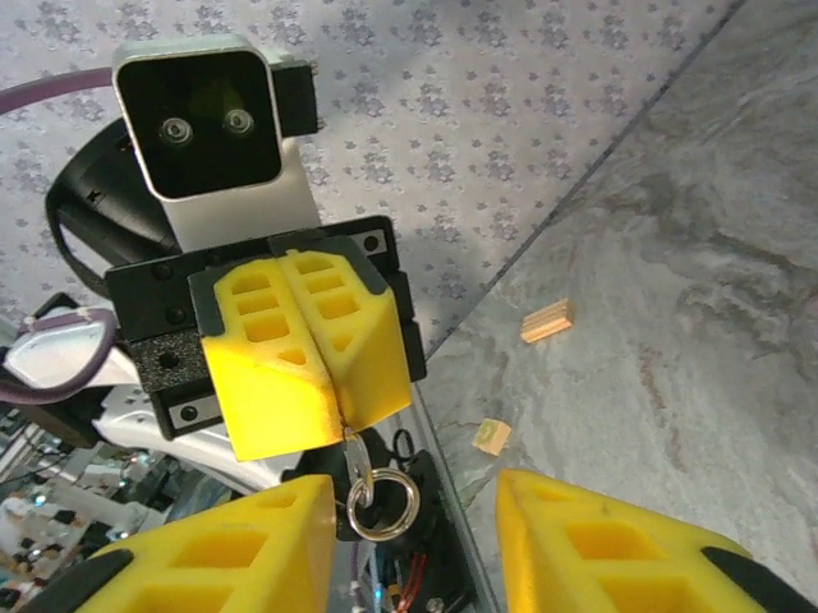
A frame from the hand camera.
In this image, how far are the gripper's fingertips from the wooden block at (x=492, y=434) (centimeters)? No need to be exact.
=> Around 41 centimeters
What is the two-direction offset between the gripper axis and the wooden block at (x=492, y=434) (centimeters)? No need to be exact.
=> 8 centimeters to the right, then 25 centimeters down
